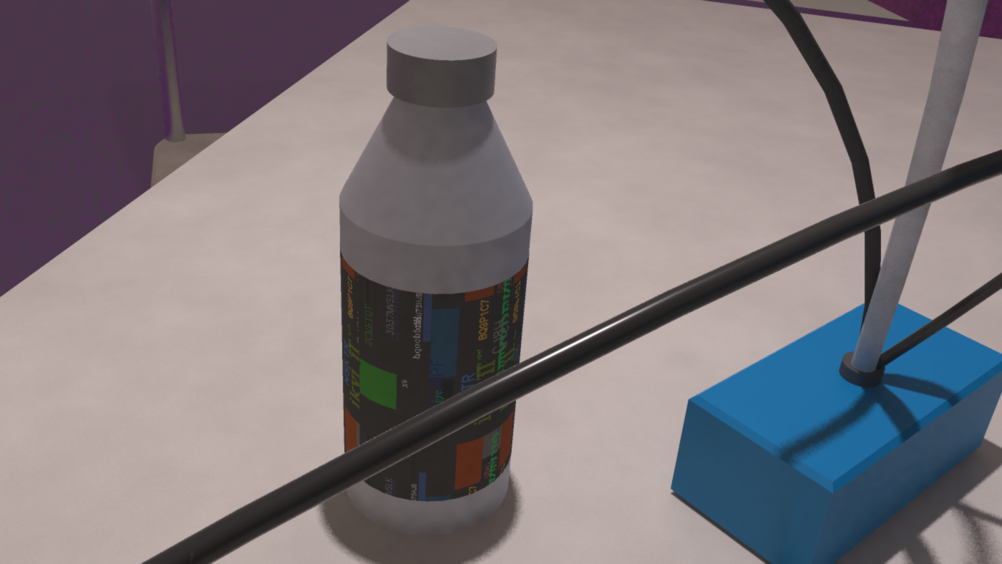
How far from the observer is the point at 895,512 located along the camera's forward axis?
345mm

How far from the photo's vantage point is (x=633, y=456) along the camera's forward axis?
14.42 inches

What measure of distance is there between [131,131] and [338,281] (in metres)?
2.366

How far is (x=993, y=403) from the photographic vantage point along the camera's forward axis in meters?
0.368

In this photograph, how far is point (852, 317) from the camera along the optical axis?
377 mm

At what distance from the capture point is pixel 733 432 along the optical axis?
1.043 feet

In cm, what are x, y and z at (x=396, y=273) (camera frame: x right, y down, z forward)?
(-2.9, -0.2, 27.7)

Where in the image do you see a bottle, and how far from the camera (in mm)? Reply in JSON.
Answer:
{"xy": [433, 280], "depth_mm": 276}

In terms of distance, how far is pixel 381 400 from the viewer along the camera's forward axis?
30.1 centimetres

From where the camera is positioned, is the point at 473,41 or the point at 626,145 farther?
the point at 626,145

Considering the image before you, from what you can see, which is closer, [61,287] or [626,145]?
[61,287]

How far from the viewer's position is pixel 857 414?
0.325m

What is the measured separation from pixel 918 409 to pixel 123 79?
2963 mm

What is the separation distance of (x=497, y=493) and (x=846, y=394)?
0.122m

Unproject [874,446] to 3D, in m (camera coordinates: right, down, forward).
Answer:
(0.116, 0.051, 0.311)

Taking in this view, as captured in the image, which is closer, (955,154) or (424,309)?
(424,309)

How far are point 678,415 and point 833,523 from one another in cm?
9.2

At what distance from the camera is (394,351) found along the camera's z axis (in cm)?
29.0
